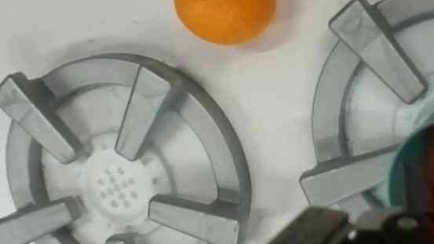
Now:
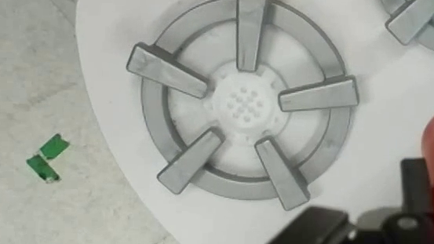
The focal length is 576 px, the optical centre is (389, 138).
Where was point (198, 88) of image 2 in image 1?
[64, 152]
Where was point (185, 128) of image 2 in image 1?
[53, 178]
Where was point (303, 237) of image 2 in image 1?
on the gripper
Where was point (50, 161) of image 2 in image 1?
hidden
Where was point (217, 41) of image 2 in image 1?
[114, 103]
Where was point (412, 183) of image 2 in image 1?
on the gripper
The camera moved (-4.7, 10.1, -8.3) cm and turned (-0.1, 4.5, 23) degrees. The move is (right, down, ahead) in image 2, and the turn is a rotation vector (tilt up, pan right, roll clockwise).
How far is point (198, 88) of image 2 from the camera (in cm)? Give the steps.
In image 1: (64, 152)
Lens distortion: small
Corrected for the turn = (64, 152) rotated by (0.1, -4.5, -23) degrees = (36, 293)
Parallax in y = 293 − 88 = 205 px
Pixels from centre = 293 − 138 = 155 px
Depth = (focal length × move down − pixels from centre × move ahead) / parallax = (576 × 10.1 − 155 × (-8.3)) / 205 = (5817.6 − (-1286.5)) / 205 = 7104.1 / 205 = 34.7 cm
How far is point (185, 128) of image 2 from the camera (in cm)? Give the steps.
In image 1: (53, 178)
Lens distortion: small
Corrected for the turn = (53, 178) rotated by (0.1, -4.5, -23) degrees = (36, 322)
Parallax in y = 322 − 128 = 194 px
Pixels from centre = 322 − 138 = 184 px
Depth = (focal length × move down − pixels from centre × move ahead) / parallax = (576 × 10.1 − 184 × (-8.3)) / 194 = (5817.6 − (-1527.2)) / 194 = 7344.8 / 194 = 37.9 cm
